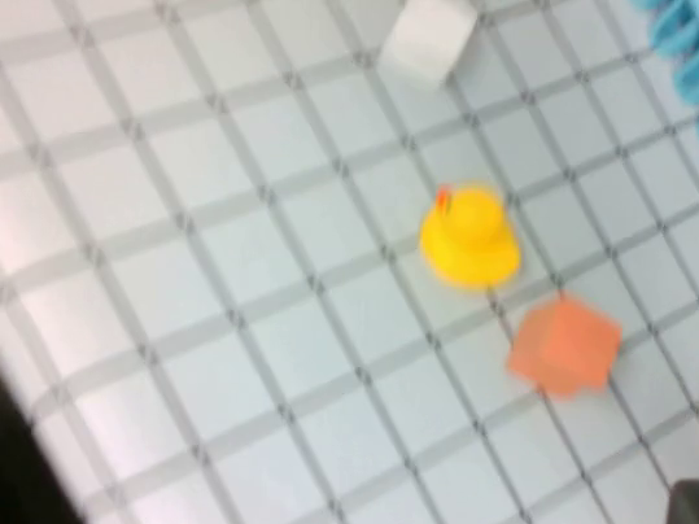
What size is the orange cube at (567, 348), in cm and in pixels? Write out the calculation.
Physical size ≈ 4.7 cm
Opposite edges: (523, 324), (609, 372)
Size in pixels = √((609 − 523)² + (372 − 324)²) = 98 px
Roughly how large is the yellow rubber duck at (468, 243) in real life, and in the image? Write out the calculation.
Physical size ≈ 5.3 cm
Opposite edges: (447, 189), (485, 287)
Size in pixels = √((485 − 447)² + (287 − 189)²) = 105 px
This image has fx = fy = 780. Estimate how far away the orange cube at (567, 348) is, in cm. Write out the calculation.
Distance from the camera = focal length × physical size ÷ size in pixels = 780 × 4.7 ÷ 98 = 37.4 cm
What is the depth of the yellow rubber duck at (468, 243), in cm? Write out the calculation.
Distance from the camera = focal length × physical size ÷ size in pixels = 780 × 5.3 ÷ 105 = 39.4 cm
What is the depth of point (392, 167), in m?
0.396
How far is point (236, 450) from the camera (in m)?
0.342
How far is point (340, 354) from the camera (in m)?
0.366
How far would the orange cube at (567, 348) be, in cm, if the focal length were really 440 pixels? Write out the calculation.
Distance from the camera = focal length × physical size ÷ size in pixels = 440 × 4.7 ÷ 98 = 21.1 cm
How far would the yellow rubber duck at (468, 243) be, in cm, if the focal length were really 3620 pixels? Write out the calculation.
Distance from the camera = focal length × physical size ÷ size in pixels = 3620 × 5.3 ÷ 105 = 182.7 cm
